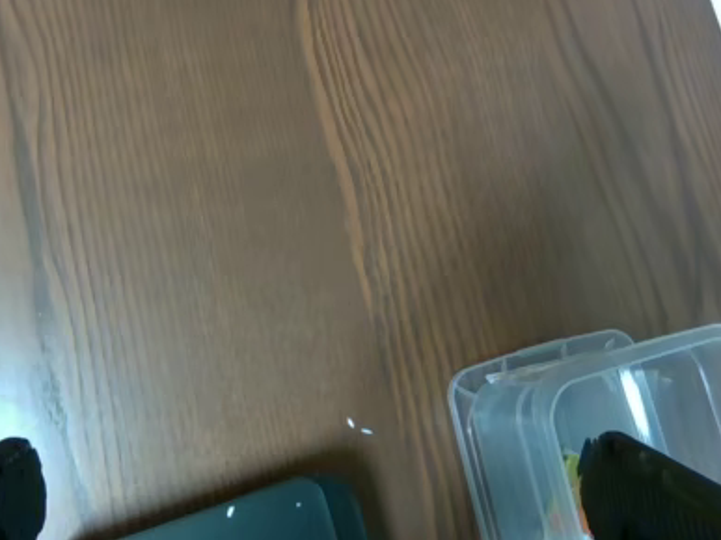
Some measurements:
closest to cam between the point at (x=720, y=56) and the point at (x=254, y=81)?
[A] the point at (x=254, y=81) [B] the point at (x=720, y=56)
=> [A] the point at (x=254, y=81)
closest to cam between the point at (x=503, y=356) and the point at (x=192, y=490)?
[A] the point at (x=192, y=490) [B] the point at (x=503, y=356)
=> [A] the point at (x=192, y=490)
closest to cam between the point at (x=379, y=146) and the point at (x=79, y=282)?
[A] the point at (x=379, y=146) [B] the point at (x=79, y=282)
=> [B] the point at (x=79, y=282)
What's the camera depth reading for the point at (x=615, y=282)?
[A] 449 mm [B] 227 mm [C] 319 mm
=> [A] 449 mm
